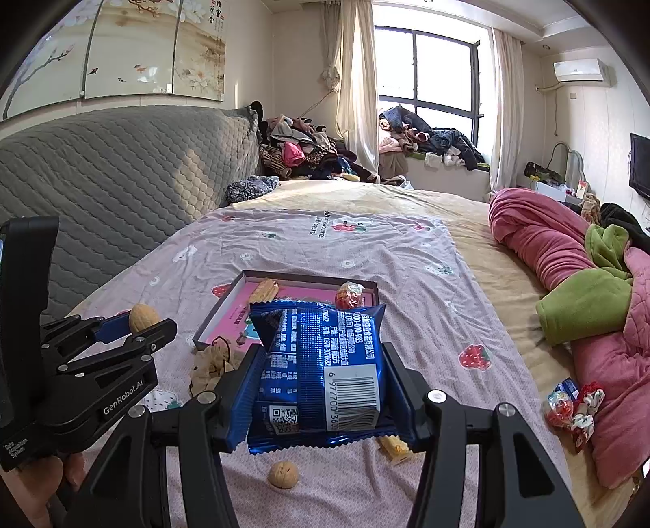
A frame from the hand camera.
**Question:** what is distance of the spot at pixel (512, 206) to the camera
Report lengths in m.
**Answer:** Roughly 0.662m.

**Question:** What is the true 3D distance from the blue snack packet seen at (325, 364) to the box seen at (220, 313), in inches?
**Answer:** Close to 16.5in.

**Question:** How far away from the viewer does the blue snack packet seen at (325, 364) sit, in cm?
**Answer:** The depth is 9.8cm.

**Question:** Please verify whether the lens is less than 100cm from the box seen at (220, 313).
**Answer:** Yes.

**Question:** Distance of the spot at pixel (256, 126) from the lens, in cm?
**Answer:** Roughly 152.1cm.

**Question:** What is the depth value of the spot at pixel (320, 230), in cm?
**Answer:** Close to 80.8cm.

